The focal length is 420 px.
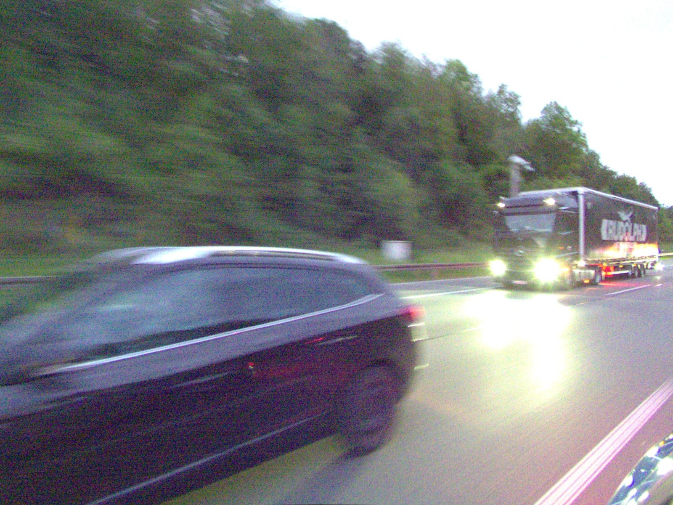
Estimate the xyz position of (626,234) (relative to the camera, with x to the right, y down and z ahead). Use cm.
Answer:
(1414, -84, 2086)

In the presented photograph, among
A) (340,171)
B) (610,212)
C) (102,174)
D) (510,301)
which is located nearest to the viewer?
(510,301)

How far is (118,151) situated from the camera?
73.8 feet

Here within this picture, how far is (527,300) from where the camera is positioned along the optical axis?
12312 mm

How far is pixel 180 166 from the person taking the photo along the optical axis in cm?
2134

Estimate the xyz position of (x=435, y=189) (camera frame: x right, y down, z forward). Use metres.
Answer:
(9.90, -6.07, 42.24)

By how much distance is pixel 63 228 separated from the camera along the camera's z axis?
61.0 ft

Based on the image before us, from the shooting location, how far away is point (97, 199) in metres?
20.8

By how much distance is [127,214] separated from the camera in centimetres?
2265

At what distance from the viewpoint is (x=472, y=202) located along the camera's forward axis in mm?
45009

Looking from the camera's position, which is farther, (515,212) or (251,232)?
(251,232)

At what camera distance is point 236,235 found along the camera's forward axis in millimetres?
23920

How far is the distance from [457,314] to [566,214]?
10.1m

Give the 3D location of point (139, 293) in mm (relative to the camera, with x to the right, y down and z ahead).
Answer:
(-1567, 314, 3280)

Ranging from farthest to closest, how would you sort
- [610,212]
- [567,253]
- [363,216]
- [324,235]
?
[363,216], [324,235], [610,212], [567,253]

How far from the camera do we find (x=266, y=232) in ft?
83.3

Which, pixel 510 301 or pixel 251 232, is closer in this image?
pixel 510 301

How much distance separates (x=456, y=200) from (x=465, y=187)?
66.4 inches

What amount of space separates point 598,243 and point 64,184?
24.6 meters

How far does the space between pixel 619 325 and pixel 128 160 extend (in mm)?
23122

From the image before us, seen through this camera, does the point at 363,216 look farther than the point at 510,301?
Yes

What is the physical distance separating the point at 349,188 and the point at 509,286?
57.9 ft

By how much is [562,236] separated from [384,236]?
1603cm
